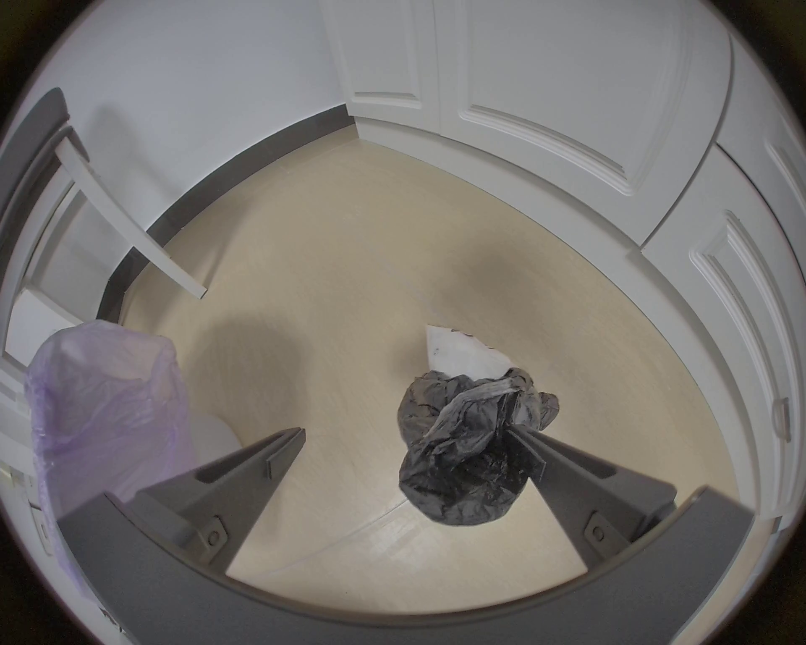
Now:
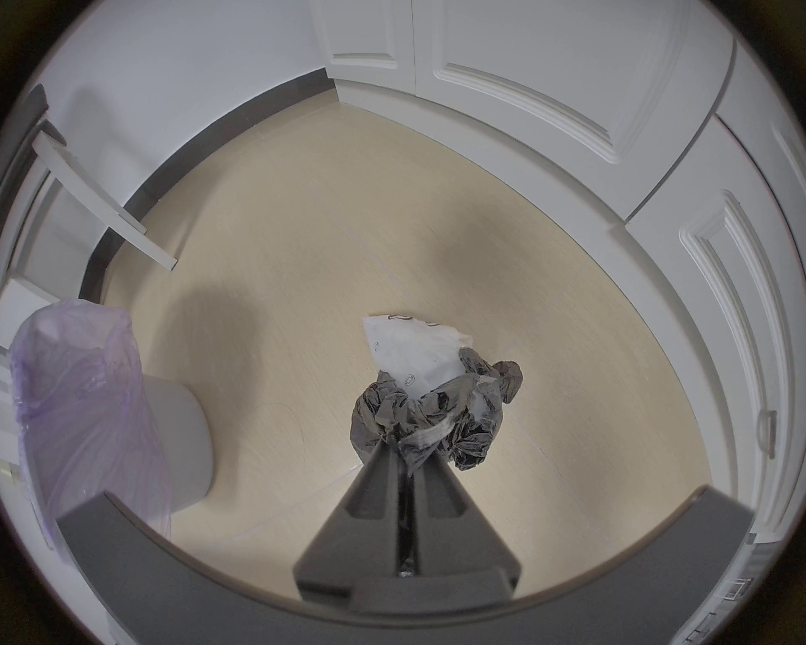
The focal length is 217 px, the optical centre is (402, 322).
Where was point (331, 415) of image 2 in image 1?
[383, 445]
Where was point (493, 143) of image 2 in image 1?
[514, 178]
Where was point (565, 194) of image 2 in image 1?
[584, 223]
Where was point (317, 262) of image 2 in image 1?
[359, 296]
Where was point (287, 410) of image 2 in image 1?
[337, 442]
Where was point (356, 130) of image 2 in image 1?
[379, 166]
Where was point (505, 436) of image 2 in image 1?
hidden
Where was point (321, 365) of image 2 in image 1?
[371, 396]
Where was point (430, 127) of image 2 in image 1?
[451, 164]
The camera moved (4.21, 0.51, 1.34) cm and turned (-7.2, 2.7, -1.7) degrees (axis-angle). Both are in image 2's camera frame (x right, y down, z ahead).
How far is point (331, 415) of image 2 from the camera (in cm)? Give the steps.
In image 1: (383, 445)
Lens distortion: too large to triangulate
Depth by eye ≈ 21.5 cm
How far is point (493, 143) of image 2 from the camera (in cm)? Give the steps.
In image 1: (514, 178)
Lens distortion: too large to triangulate
Depth by eye ≈ 26.2 cm
